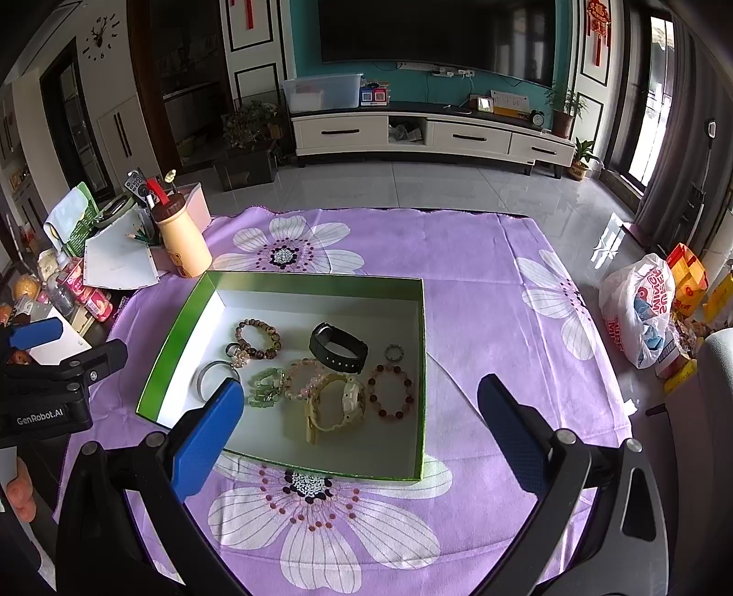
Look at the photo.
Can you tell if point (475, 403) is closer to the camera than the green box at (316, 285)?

Yes

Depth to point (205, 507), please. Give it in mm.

200 mm

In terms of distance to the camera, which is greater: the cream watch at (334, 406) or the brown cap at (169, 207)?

The brown cap

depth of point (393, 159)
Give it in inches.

68.4 in

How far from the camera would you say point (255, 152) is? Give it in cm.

146.8 cm

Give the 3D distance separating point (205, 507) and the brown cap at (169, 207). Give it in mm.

402 mm

